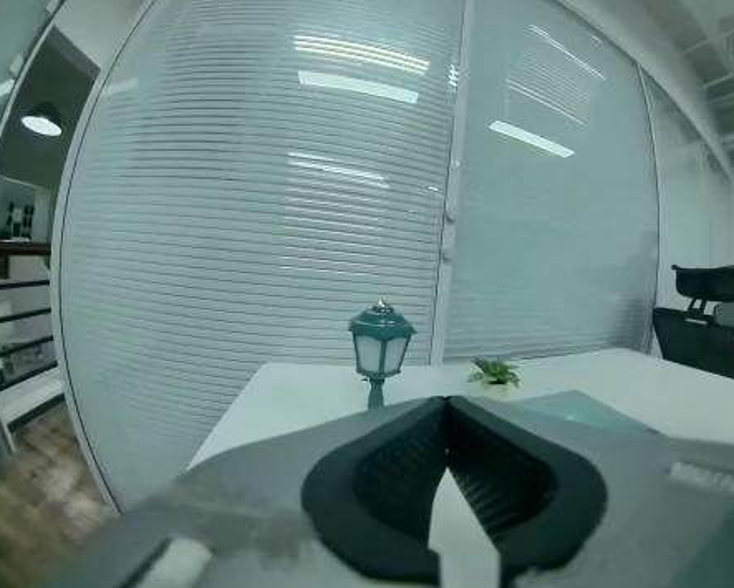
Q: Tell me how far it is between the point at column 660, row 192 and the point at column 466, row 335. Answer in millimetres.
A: 1201 mm.
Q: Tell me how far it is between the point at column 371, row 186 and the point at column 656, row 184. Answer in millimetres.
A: 1313 mm.
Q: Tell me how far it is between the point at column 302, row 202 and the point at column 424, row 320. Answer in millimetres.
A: 390 mm.
